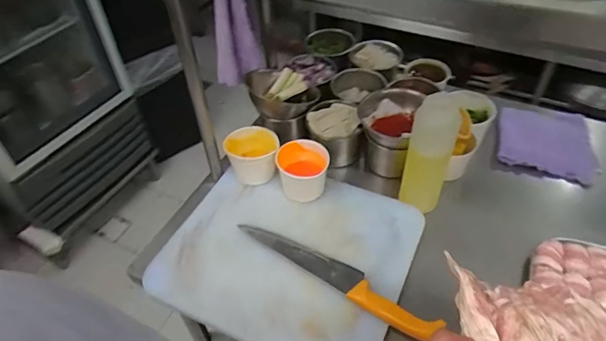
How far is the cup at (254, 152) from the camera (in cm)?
83.9
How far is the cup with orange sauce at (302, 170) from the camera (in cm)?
80.5
